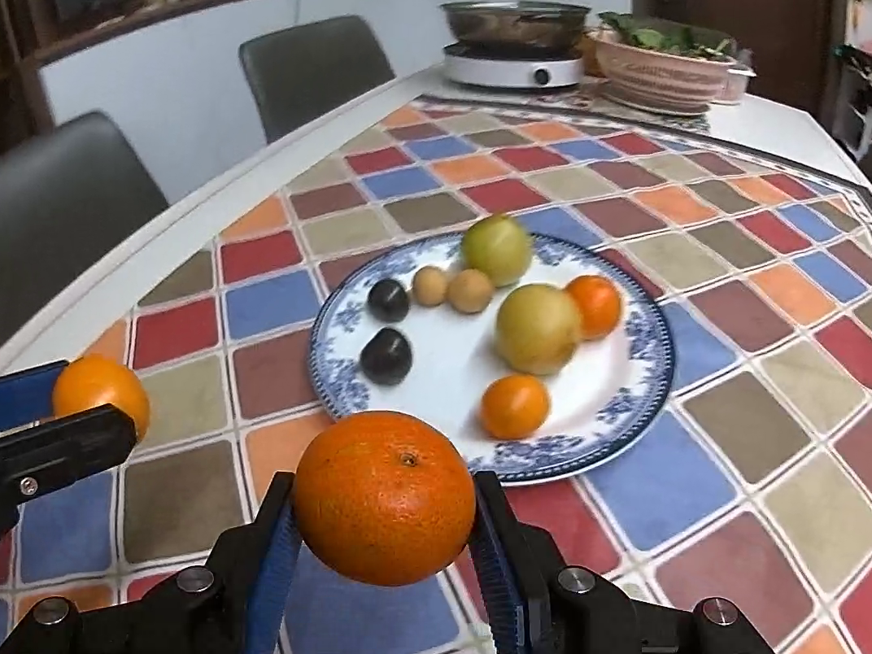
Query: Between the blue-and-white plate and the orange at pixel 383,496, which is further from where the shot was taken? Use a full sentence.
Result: In terms of distance to the camera, between the orange at pixel 383,496 and the blue-and-white plate the larger belongs to the blue-and-white plate.
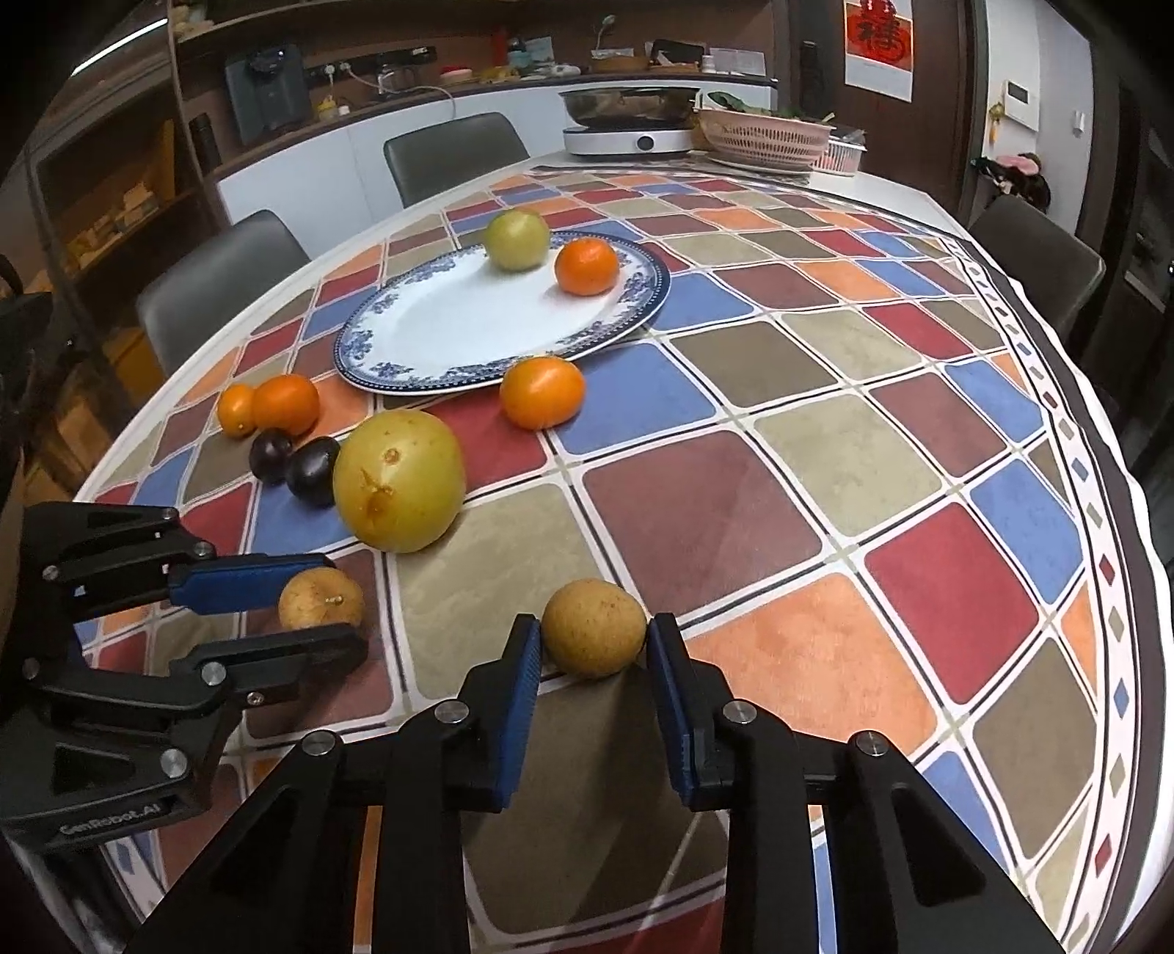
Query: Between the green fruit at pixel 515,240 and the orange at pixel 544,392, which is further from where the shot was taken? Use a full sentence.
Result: In terms of distance to the camera, between the orange at pixel 544,392 and the green fruit at pixel 515,240 the larger belongs to the green fruit.
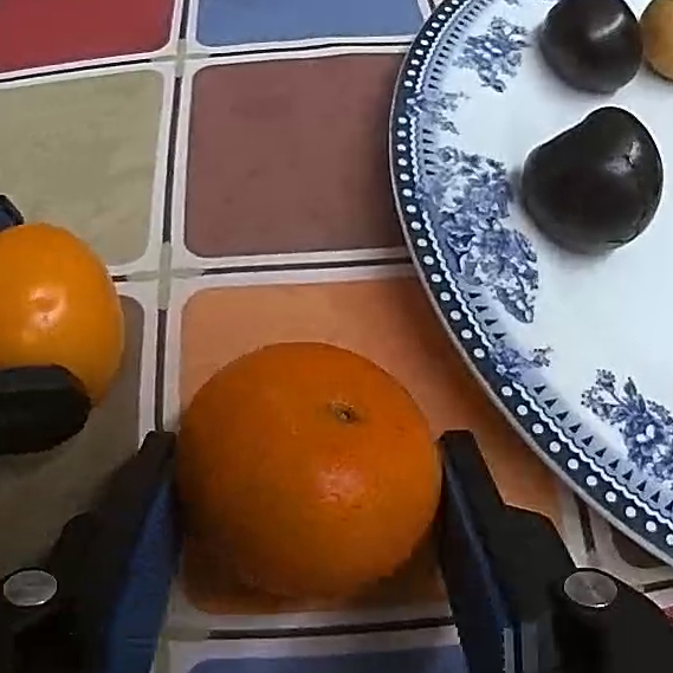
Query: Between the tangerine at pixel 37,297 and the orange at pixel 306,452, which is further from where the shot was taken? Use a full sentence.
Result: In terms of distance to the camera, between the orange at pixel 306,452 and the tangerine at pixel 37,297 the larger belongs to the tangerine.
